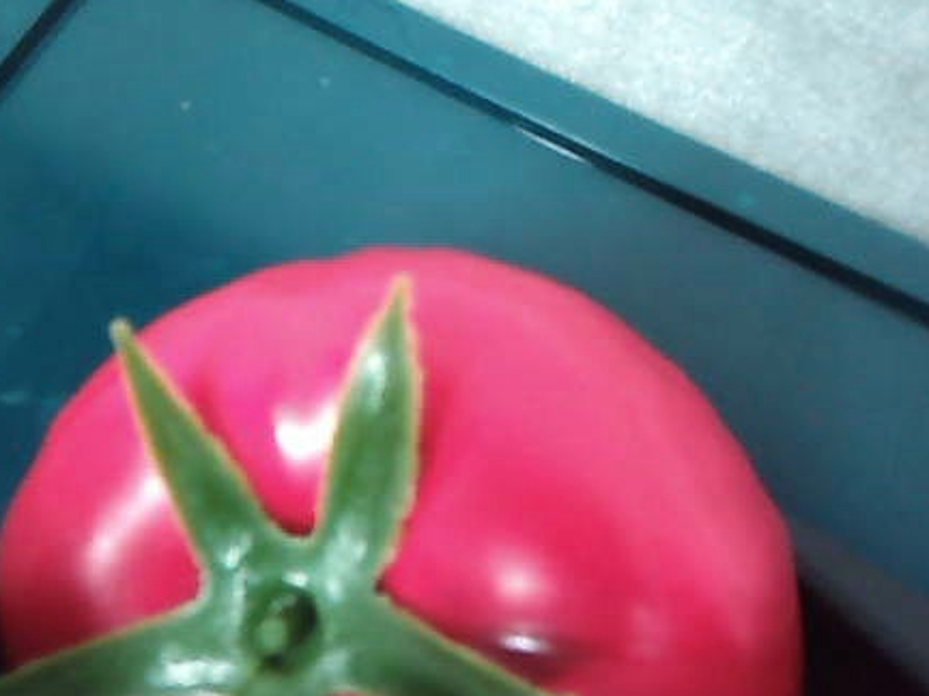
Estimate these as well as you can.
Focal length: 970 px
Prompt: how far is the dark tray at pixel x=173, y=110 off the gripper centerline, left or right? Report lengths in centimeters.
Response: 4 to the left

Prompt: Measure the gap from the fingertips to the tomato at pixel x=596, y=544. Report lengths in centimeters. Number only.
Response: 4

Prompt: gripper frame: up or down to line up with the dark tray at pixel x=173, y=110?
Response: up

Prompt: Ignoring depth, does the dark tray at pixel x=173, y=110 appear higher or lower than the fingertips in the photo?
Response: higher

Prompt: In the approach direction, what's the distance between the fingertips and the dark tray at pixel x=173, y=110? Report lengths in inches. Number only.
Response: 3

